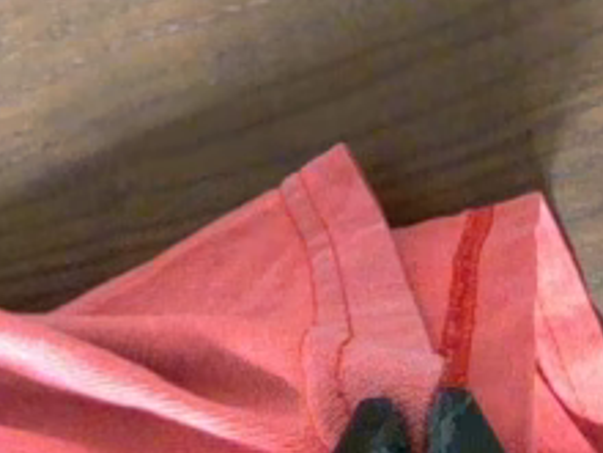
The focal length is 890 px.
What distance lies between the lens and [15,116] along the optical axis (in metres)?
0.27

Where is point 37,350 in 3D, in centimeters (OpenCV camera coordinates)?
(-6.8, 3.1, 24.6)

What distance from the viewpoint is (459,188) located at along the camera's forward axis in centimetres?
23.0

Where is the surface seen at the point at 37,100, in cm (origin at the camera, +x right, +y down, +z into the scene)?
(-7.5, -3.7, 26.4)

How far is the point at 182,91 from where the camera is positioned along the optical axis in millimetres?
251

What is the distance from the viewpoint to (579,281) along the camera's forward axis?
0.22m

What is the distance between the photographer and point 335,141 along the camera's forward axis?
0.24 meters

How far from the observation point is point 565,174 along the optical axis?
222mm

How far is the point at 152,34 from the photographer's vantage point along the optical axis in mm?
253

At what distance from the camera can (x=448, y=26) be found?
0.749 ft

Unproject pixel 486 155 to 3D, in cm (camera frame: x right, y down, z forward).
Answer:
(4.9, -1.9, 22.8)

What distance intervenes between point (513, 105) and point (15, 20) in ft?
0.48

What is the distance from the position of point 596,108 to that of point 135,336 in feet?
0.43

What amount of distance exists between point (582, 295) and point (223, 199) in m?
0.10

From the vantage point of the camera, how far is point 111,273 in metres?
0.26
